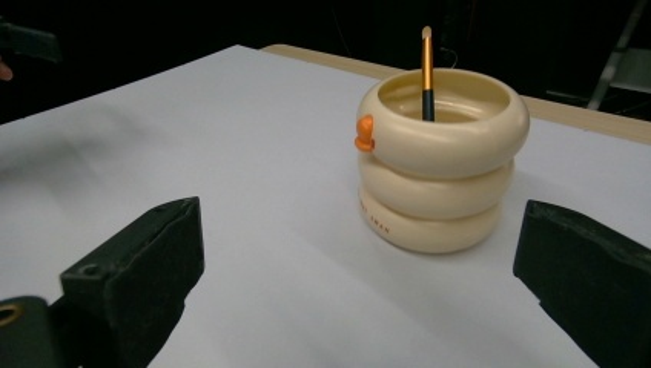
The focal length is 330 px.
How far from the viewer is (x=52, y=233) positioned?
0.29m

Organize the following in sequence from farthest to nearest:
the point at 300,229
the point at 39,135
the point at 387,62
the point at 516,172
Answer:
the point at 387,62 → the point at 39,135 → the point at 516,172 → the point at 300,229

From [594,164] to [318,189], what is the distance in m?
0.24

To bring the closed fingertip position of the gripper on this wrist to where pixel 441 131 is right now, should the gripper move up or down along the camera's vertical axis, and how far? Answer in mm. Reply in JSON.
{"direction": "up", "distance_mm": 34}

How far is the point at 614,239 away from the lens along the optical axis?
6.7 cm

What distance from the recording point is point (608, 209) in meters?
0.25

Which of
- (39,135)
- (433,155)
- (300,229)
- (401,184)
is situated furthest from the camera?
(39,135)

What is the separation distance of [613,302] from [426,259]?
0.542 ft

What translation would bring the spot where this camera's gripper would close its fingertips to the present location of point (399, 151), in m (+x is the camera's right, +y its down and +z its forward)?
(0.032, -0.024, 0.070)

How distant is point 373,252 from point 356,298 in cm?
3.9

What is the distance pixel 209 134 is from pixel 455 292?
0.31 m

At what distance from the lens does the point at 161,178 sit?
1.095 ft

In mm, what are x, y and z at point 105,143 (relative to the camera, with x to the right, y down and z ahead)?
(-267, -49, 402)

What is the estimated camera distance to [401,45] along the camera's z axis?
137.7 cm

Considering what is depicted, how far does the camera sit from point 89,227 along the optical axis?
0.29 m

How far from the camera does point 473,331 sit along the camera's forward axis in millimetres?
186

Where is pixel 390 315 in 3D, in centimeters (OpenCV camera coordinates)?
(3.9, 7.9, 19.9)

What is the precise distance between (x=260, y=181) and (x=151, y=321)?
250 mm

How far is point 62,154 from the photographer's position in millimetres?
393

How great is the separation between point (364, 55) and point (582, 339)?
154.0 centimetres

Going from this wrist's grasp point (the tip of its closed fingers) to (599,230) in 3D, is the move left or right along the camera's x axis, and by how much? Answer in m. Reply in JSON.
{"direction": "right", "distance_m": 0.050}

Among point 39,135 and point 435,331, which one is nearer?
point 435,331

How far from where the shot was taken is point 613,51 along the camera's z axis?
1.21 meters

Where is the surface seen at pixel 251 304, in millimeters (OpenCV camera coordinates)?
(-48, 78, 214)

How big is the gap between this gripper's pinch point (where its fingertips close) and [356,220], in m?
0.15

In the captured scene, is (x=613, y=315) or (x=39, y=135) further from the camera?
(x=39, y=135)
